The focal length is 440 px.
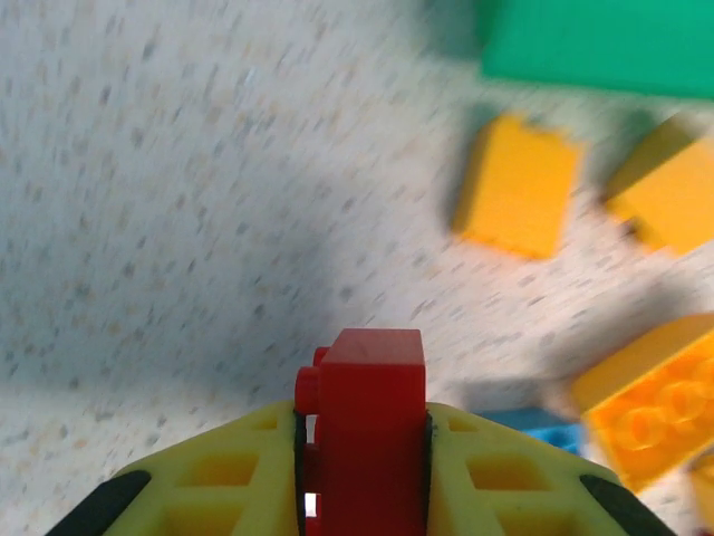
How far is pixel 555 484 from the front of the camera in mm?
60

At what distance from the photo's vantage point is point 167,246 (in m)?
0.133

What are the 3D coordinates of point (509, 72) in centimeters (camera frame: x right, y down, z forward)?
(4.2, -5.4, 11.9)

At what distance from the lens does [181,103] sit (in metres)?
0.134

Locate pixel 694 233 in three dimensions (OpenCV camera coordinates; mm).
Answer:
(110, -11, 140)

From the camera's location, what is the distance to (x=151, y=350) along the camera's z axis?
13.2 cm

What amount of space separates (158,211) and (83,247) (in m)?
0.024

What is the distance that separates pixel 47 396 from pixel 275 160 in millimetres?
98

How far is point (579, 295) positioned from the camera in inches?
6.06

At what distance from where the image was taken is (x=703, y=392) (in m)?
0.141

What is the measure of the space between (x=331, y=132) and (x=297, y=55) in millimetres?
27

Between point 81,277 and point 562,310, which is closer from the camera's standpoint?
point 81,277

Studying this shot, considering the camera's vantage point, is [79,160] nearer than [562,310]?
Yes

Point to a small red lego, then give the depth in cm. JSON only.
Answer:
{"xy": [363, 391], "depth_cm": 7.8}

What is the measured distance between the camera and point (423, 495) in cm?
7.9

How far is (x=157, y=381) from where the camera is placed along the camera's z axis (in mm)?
132

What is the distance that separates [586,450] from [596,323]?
1.77 inches
